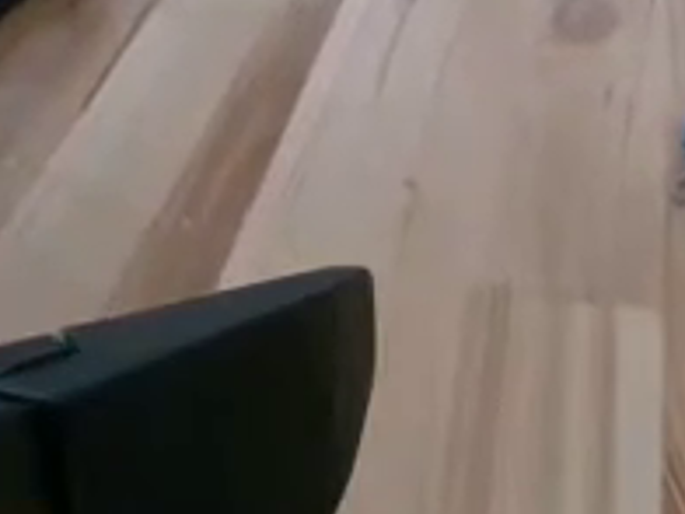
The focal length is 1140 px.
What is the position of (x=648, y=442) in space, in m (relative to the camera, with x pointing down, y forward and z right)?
(0.035, 0.211, 0.057)

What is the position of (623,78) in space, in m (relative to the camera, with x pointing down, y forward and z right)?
(-0.047, 0.293, 0.074)

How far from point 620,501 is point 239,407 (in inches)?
5.14

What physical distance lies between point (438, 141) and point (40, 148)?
8.8cm

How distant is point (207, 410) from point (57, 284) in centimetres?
16.4

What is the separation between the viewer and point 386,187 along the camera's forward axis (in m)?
0.26

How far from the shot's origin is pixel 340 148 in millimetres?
272

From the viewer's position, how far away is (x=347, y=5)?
0.32 metres

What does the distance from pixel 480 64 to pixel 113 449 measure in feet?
0.78

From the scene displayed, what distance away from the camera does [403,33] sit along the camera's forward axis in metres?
0.31

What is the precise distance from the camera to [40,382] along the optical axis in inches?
2.88

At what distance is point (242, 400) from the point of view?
9.0cm

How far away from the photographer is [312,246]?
0.25 meters

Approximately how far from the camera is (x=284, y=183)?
264mm

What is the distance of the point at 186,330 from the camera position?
8.5 cm

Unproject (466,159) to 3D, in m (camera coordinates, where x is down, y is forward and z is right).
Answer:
(-0.023, 0.270, 0.030)

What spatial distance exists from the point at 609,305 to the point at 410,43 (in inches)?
4.06
